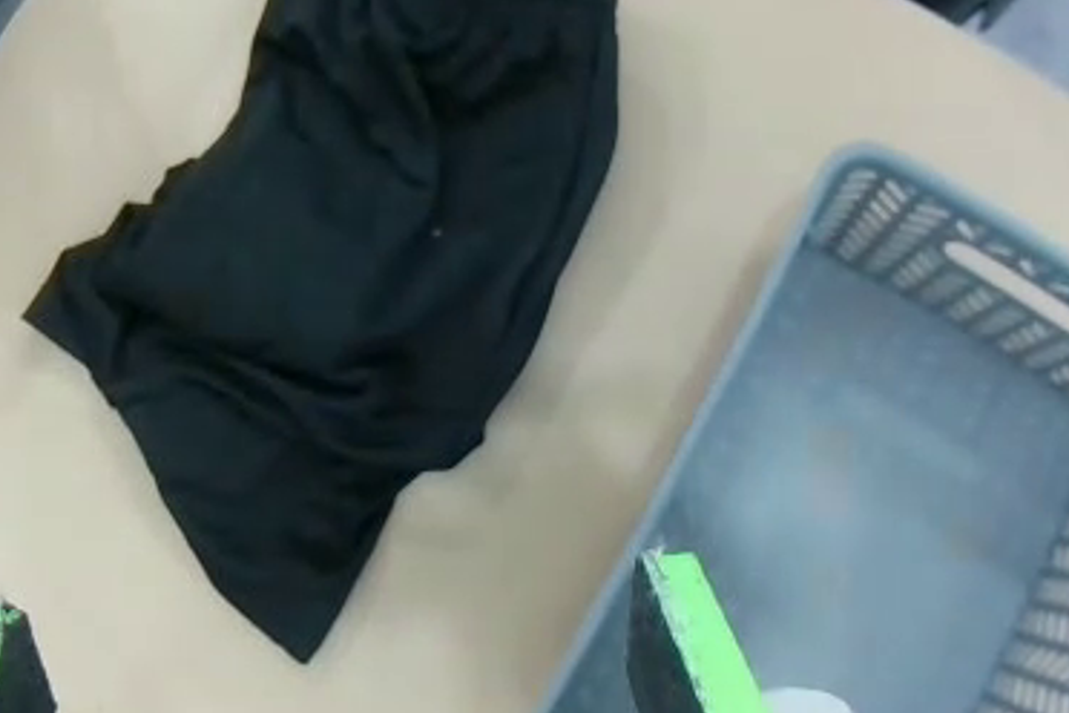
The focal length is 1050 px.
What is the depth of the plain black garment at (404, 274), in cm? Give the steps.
Real size ≈ 18.9 cm
Edges: (222, 138), (521, 362)
Size in pixels = sqrt((521 - 222)^2 + (362 - 138)^2) = 374 px
Distance from the camera = focal length * real size / size in pixels = 1050 * 18.9 / 374 = 53.1 cm
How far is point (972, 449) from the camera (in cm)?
47.2
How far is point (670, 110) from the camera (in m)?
0.523
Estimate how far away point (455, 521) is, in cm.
51.2
